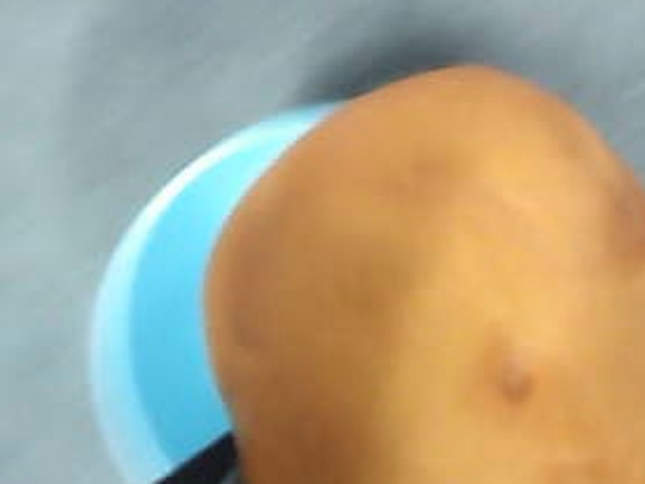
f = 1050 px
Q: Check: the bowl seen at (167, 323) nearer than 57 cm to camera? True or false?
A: true
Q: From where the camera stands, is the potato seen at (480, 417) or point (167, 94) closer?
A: potato seen at (480, 417)
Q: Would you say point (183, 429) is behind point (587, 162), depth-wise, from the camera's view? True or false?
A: true
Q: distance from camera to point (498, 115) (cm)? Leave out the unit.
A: 11.3
